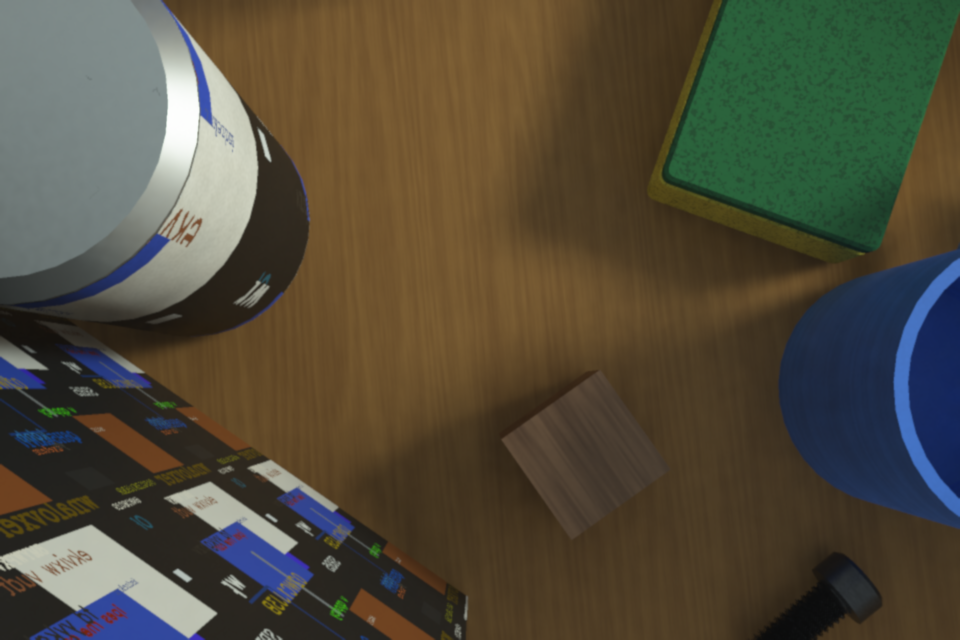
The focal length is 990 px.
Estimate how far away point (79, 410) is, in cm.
20.7
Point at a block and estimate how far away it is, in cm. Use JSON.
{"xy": [584, 452], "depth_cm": 25.5}
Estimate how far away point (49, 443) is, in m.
0.175
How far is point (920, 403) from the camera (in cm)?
28.3
